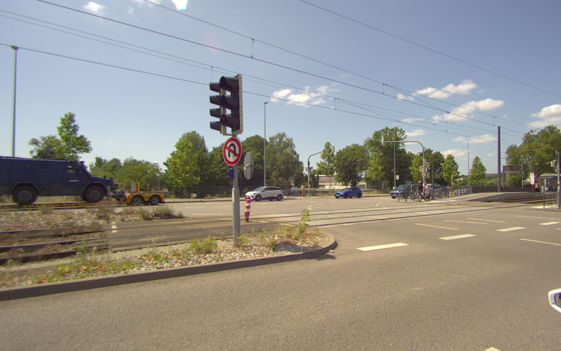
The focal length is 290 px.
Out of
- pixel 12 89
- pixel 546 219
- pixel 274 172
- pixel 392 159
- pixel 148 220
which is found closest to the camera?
pixel 148 220

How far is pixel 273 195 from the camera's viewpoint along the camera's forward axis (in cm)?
3086

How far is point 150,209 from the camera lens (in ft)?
41.5

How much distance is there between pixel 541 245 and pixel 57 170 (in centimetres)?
2456

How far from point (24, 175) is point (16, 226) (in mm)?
11473

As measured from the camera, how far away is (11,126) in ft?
77.5

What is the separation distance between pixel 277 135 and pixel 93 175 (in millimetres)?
54889

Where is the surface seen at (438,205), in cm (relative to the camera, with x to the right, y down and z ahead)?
(990, 179, 1797)

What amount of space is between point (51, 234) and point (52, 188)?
528 inches

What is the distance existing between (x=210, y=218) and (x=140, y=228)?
3029 mm

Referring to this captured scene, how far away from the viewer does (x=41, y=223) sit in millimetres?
9860

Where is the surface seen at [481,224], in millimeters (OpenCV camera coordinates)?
(6904, 1608, 9836)

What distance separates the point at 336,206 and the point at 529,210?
9814 mm

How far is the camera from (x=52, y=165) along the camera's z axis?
62.9ft

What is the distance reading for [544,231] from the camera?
8.49 m

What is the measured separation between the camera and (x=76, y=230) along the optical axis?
8589 mm

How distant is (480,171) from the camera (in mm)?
72962

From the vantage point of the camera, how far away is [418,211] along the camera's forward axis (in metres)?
13.7

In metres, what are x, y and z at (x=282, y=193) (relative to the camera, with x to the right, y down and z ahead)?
(0.21, 1.84, 31.57)

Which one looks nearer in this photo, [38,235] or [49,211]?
[38,235]

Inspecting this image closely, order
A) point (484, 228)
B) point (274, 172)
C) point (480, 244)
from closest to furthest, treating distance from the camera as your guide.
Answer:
point (480, 244), point (484, 228), point (274, 172)

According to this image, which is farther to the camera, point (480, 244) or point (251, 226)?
point (251, 226)
